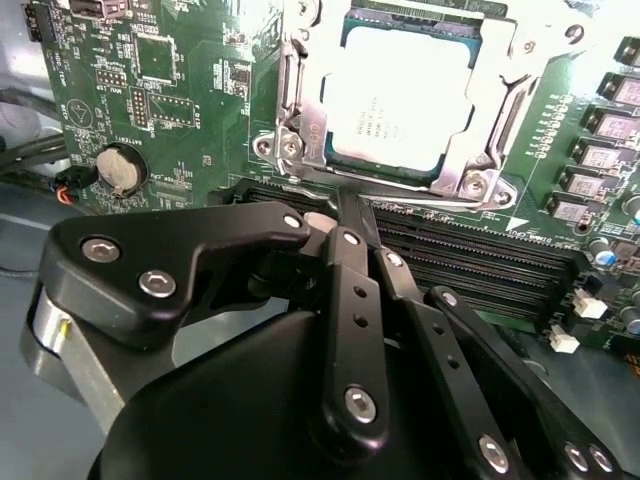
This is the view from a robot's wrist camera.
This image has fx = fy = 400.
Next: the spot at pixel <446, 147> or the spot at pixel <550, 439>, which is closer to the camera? spot at pixel <550, 439>
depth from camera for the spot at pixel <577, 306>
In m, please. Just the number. 0.148
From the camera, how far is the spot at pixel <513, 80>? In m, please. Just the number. 0.124
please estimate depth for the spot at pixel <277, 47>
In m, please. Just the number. 0.139
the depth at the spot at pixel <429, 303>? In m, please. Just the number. 0.121
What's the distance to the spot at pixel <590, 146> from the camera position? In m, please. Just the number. 0.128
